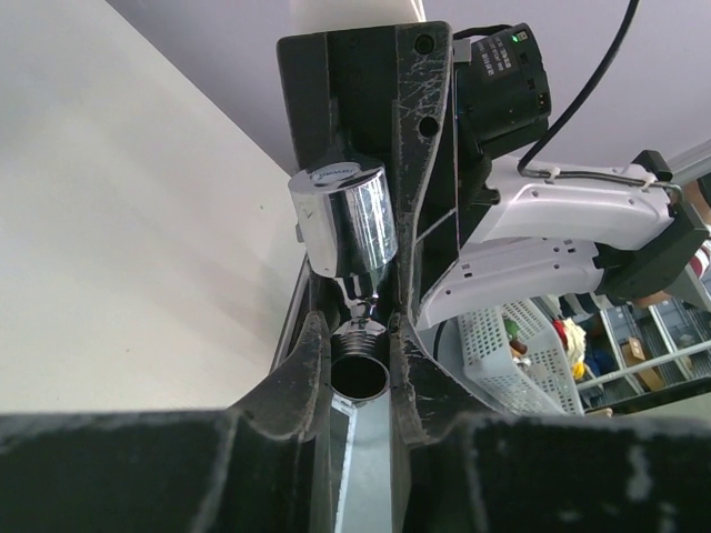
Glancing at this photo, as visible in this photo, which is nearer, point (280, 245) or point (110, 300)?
point (110, 300)

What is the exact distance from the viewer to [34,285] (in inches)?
14.63

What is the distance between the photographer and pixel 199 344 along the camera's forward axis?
46.0 cm

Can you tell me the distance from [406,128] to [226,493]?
0.162m

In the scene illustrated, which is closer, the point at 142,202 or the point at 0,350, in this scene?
the point at 0,350

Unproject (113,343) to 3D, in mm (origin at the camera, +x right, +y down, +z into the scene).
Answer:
(-199, 64, 398)

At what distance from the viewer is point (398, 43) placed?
183 millimetres

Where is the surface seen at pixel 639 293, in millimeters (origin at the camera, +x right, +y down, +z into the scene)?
(272, 26, 446)

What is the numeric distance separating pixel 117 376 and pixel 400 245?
0.320 meters

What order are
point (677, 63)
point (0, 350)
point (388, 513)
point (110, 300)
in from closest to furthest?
point (0, 350) < point (110, 300) < point (388, 513) < point (677, 63)

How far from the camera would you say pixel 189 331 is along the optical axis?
0.459 metres

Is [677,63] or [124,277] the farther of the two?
[677,63]

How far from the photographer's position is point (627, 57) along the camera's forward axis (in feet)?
1.969

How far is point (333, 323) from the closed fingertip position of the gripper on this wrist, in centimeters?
1.0

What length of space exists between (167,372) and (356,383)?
0.341 meters

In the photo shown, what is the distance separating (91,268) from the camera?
413mm

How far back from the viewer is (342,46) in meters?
0.192

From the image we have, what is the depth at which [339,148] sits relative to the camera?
180 mm

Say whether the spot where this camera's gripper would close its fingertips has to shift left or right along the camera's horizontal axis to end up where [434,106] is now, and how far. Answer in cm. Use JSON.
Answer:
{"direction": "right", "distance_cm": 2.7}

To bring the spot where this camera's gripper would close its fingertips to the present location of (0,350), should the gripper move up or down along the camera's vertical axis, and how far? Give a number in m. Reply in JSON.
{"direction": "down", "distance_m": 0.040}

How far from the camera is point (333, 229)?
0.134 m

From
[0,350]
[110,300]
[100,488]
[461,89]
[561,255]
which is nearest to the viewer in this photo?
[100,488]

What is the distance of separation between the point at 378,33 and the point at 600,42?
1.785 feet

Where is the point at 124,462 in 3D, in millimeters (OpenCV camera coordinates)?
(-16, 13, 33)

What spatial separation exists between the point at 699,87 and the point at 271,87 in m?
0.583

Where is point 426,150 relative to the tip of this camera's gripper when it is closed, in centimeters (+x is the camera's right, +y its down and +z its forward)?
(2.3, -6.2, 2.8)

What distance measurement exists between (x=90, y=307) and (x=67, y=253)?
0.162 ft
